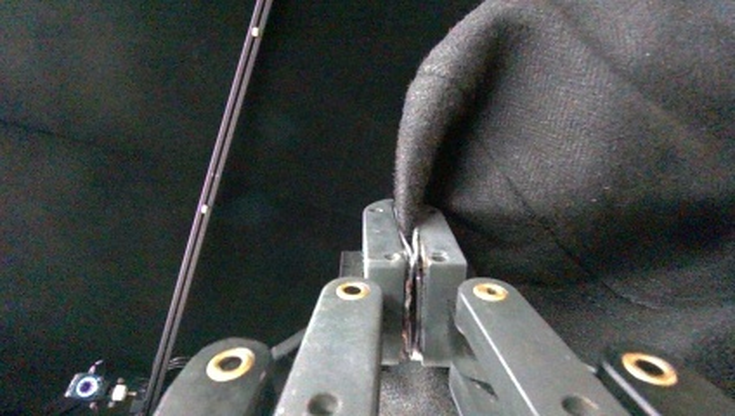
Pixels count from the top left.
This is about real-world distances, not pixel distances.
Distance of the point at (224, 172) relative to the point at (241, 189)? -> 72 mm
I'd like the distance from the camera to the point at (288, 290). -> 1272 mm
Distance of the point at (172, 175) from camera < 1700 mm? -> Yes
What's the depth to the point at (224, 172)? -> 1117 mm
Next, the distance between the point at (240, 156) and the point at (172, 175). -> 196 mm
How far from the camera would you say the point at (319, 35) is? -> 1095 mm
